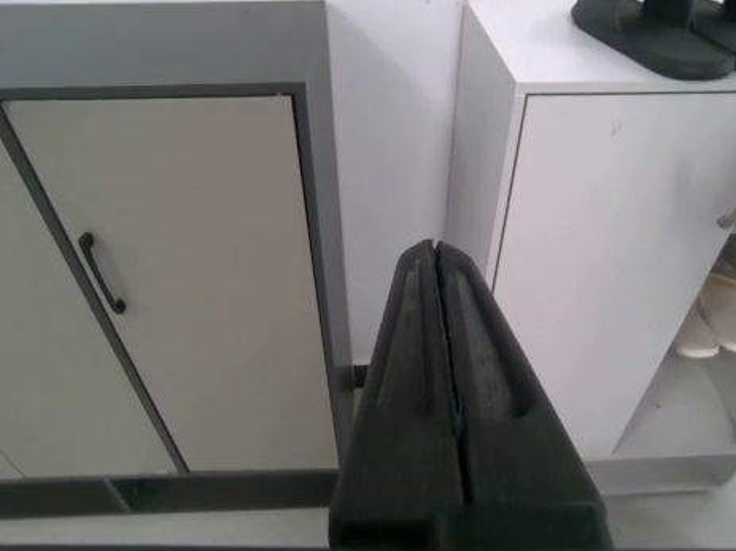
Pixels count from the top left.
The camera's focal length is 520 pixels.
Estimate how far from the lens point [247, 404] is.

684 mm

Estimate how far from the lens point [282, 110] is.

437 mm

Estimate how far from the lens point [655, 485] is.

854 mm

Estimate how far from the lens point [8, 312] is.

568 mm

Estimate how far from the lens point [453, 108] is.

714 mm

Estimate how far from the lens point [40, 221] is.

496 mm

